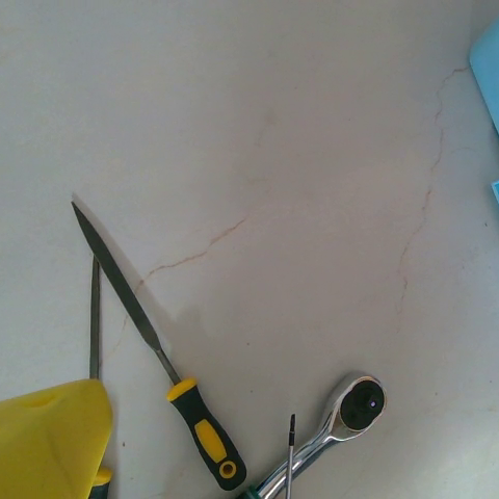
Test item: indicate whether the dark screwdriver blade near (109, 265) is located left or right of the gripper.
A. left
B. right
A. left
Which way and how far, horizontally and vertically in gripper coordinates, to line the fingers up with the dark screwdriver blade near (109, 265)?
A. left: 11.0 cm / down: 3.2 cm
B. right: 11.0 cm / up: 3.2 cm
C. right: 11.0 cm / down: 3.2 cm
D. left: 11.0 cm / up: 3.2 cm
A. left: 11.0 cm / down: 3.2 cm
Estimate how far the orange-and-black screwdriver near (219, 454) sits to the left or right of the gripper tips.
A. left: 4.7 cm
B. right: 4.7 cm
A. left: 4.7 cm
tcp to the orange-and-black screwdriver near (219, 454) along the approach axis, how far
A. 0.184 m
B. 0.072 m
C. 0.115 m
B. 0.072 m
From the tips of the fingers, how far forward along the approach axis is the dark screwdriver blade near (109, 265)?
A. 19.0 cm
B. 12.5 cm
B. 12.5 cm
